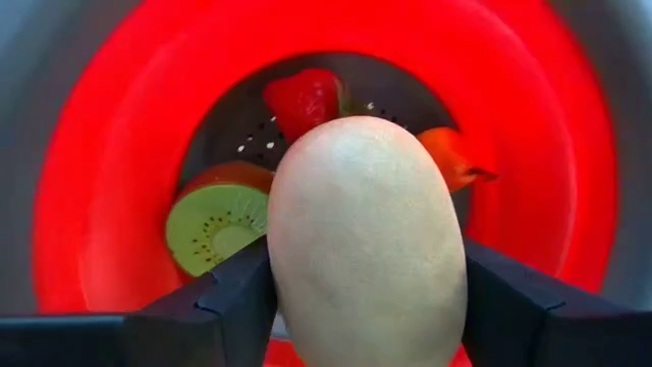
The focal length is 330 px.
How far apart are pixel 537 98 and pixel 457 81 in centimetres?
2.8

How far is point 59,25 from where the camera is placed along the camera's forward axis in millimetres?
63

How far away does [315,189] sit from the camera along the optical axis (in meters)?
0.073

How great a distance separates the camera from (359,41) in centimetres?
12.0

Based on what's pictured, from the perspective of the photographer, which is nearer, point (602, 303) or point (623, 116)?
point (602, 303)

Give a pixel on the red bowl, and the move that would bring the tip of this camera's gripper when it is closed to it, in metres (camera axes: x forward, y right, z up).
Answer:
[91,204], offset (-0.018, -0.078, 0.013)

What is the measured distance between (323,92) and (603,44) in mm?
85

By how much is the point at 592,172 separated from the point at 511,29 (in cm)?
5.7

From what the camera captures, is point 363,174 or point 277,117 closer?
point 363,174

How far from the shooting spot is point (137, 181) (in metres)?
0.104

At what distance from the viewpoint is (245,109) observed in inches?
4.90

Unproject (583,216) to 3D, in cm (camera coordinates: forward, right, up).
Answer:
(11.8, 9.0, -1.2)

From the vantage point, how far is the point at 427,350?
0.236 ft

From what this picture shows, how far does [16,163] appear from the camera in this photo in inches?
2.71

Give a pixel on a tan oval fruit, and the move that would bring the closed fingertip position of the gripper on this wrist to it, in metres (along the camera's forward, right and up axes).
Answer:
(366, 245), offset (-0.039, -0.003, 0.005)

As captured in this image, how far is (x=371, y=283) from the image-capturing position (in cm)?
7.0

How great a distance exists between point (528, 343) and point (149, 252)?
11.2 centimetres

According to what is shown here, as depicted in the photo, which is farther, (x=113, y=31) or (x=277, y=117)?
(x=277, y=117)

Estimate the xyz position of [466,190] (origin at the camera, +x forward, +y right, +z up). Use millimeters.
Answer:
(148, 60, -3)
